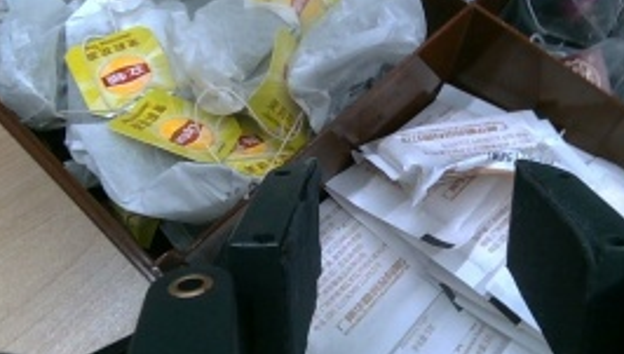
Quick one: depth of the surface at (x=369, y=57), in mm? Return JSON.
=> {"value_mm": 157}
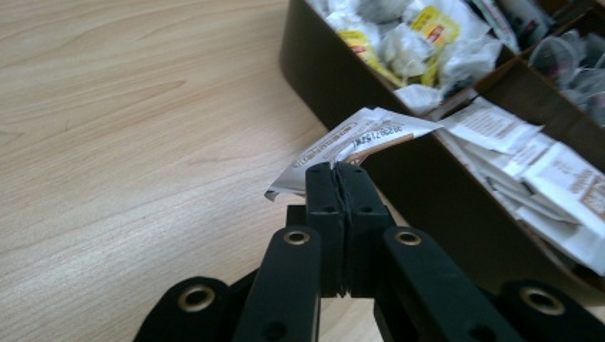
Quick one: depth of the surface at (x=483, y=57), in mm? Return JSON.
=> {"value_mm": 197}
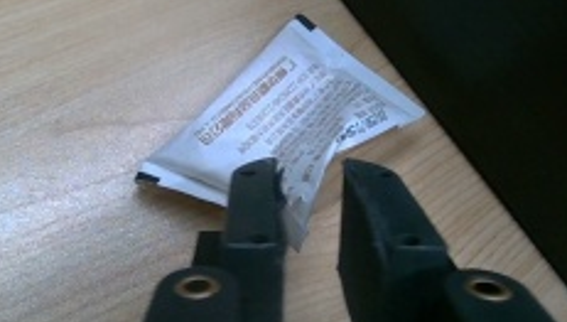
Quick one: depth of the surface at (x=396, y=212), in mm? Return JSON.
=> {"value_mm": 82}
